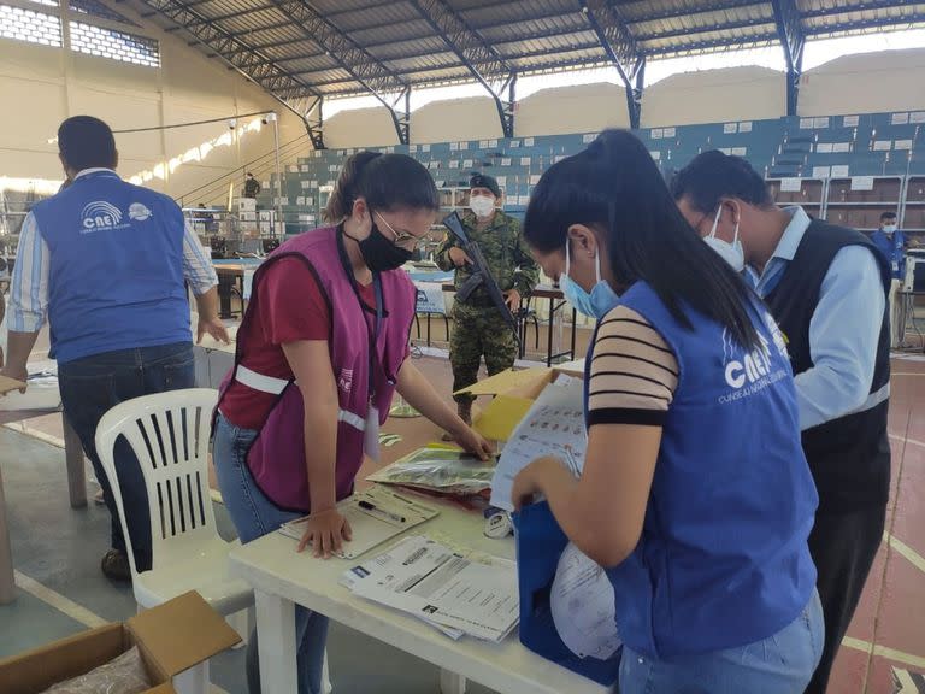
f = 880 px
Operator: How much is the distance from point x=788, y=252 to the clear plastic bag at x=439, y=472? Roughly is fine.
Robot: 102 centimeters
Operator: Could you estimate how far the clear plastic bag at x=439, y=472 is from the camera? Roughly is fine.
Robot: 230 centimeters
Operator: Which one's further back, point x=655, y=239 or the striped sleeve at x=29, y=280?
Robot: the striped sleeve at x=29, y=280
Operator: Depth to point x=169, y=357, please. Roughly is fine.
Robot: 311 centimeters
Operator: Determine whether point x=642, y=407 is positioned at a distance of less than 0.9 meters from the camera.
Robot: no
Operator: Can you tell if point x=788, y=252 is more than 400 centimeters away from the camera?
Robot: no
